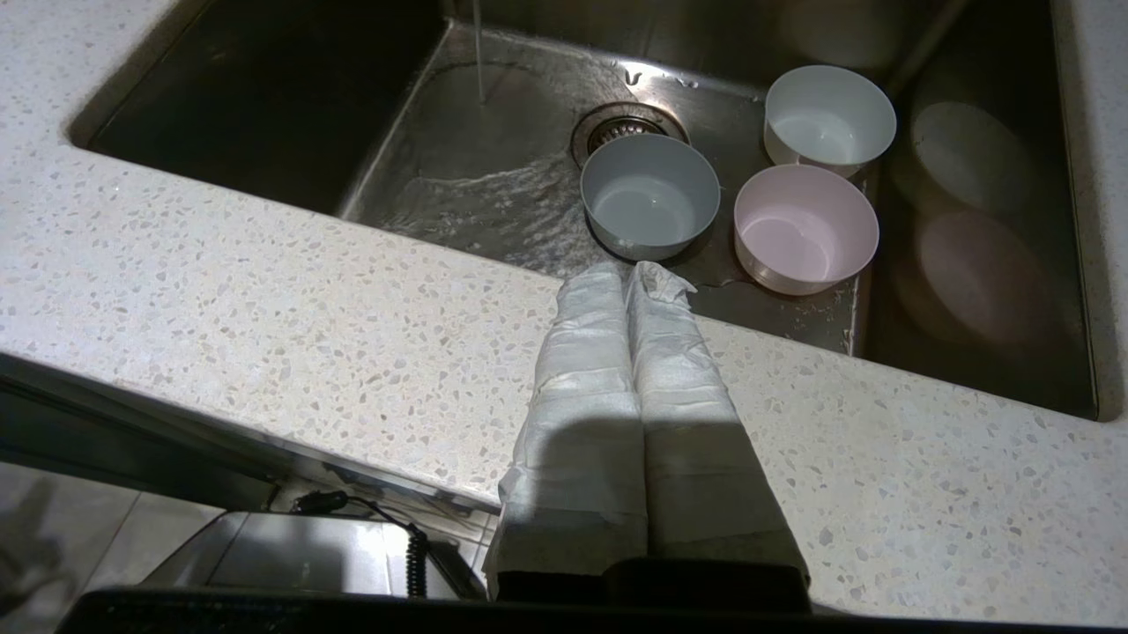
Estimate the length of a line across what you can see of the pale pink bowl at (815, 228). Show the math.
True size ≈ 12.1 cm
Edge pixels: (734, 233), (878, 225)
Size in the image = √((878 - 734)² + (233 - 225)²) = 144 px
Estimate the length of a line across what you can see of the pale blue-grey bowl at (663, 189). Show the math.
True size ≈ 12.1 cm
Edge pixels: (588, 220), (713, 170)
Size in the image = √((713 - 588)² + (220 - 170)²) = 135 px
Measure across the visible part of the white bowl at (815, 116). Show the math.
True size ≈ 12.4 cm
Edge pixels: (764, 107), (895, 132)
Size in the image = √((895 - 764)² + (132 - 107)²) = 133 px
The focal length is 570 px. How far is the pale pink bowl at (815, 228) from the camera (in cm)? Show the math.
Distance = focal length · true size / size in the image = 570 · 12.1 / 144 = 47.9 cm
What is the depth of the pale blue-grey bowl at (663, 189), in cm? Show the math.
Distance = focal length · true size / size in the image = 570 · 12.1 / 135 = 51.1 cm
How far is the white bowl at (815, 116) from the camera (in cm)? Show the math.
Distance = focal length · true size / size in the image = 570 · 12.4 / 133 = 53.1 cm
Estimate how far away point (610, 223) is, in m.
0.528
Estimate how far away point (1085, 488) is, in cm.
21.9
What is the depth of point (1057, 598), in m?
0.202
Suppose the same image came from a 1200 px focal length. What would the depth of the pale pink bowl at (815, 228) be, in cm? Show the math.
Distance = focal length · true size / size in the image = 1200 · 12.1 / 144 = 100.8 cm
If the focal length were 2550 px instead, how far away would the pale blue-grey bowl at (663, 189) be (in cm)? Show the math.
Distance = focal length · true size / size in the image = 2550 · 12.1 / 135 = 228.6 cm
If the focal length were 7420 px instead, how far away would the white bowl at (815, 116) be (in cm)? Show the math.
Distance = focal length · true size / size in the image = 7420 · 12.4 / 133 = 691.8 cm
